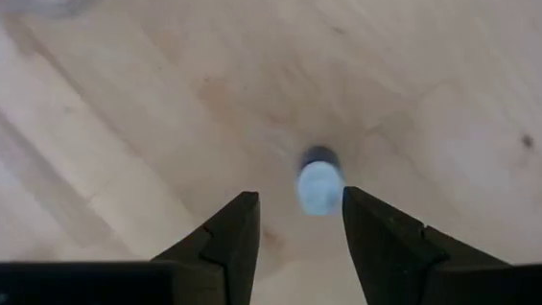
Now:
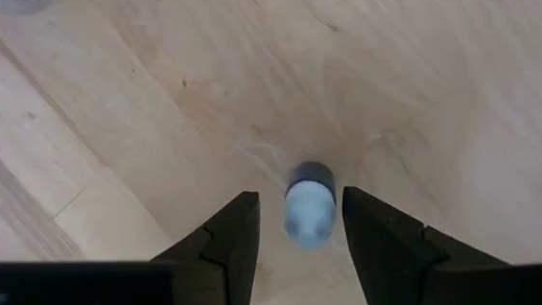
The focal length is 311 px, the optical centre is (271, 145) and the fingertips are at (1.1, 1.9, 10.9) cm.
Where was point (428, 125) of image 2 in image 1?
[419, 113]
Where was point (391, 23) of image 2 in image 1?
[388, 26]
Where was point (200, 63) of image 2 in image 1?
[220, 61]
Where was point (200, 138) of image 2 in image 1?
[221, 127]
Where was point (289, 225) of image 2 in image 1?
[304, 197]
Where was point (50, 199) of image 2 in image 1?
[84, 186]
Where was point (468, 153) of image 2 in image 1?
[453, 137]
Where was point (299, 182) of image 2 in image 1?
[311, 163]
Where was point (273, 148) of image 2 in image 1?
[286, 134]
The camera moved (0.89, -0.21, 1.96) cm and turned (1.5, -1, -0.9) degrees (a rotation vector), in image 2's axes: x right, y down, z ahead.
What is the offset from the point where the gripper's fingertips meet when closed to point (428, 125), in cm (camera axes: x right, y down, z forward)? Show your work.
Same point in image 1: (419, 113)
Lens distortion: small
With the camera's turn undone = (419, 113) rotated by (-1.5, 1, 0.9) degrees = (426, 123)
Shift in x = 426 - 428 = -2 px, too small to triangulate
Depth ≈ 12.1 cm
Right of the camera = (x - centre x) * depth / focal length = (428 - 271) * 12.1 / 311 = 6.1 cm
Down from the camera = (y - centre y) * depth / focal length = (125 - 145) * 12.1 / 311 = -0.8 cm
Offset = (right, down, depth) - fingertips = (6.1, -0.8, 12.1) - (1.1, 1.9, 10.9) = (5.0, -2.7, 1.2) cm
Is that point where the fingertips would close? no
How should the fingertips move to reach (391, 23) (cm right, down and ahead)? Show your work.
Same point in image 1: (388, 26)
Lens distortion: small
With the camera's turn undone = (388, 26) rotated by (-1.5, 1, 0.9) degrees = (395, 36)
Shift in y = 36 - 23 = 13 px
Pixels from centre = 36 - 145 = -109 px
Depth = (focal length * move down - pixels from centre * move ahead) / shift = (311 * (-0.21) - (-109) * 1.96) / 13 = (-65.31 - (-213.64)) / 13 = 148.33 / 13 = 11.4 cm
Right of the camera = (x - centre x) * depth / focal length = (391 - 271) * 11.4 / 311 = 4.4 cm
Down from the camera = (y - centre y) * depth / focal length = (23 - 145) * 11.4 / 311 = -4.5 cm
Offset = (right, down, depth) - fingertips = (4.4, -4.5, 11.4) - (1.1, 1.9, 10.9) = (3.3, -6.4, 0.5) cm
Is that point where the fingertips would close? no
